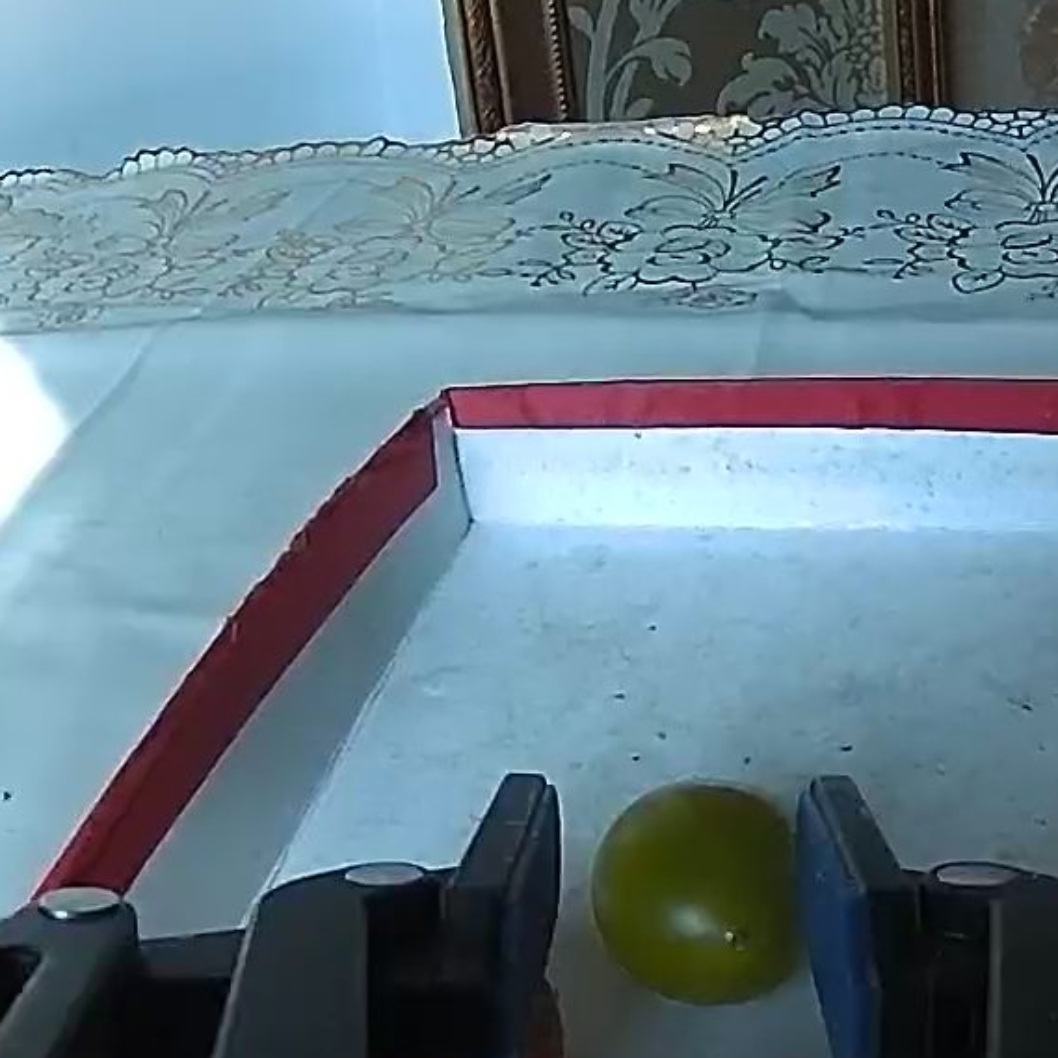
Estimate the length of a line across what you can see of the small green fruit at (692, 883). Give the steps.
True size ≈ 3.3 cm
Edges: (687, 781), (699, 1006)
Size in the image = √((699 − 687)² + (1006 − 781)²) = 225 px
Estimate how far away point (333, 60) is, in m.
0.864
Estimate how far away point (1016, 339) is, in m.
0.390
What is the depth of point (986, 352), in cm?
38.4
